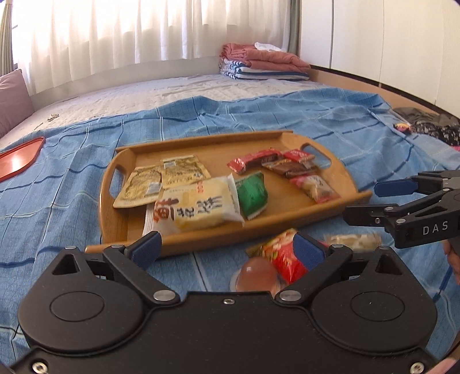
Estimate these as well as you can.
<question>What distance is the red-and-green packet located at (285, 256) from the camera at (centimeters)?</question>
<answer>~17.1cm</answer>
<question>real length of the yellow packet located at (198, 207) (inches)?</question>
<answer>~3.7in</answer>
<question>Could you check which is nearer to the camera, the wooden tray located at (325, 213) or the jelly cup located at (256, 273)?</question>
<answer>the jelly cup</answer>
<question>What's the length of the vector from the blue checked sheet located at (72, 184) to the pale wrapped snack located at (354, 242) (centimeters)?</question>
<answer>~42.8cm</answer>
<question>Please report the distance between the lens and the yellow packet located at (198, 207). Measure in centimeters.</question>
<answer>~22.5cm</answer>
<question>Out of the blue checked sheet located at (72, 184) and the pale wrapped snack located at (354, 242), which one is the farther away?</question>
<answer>the blue checked sheet</answer>
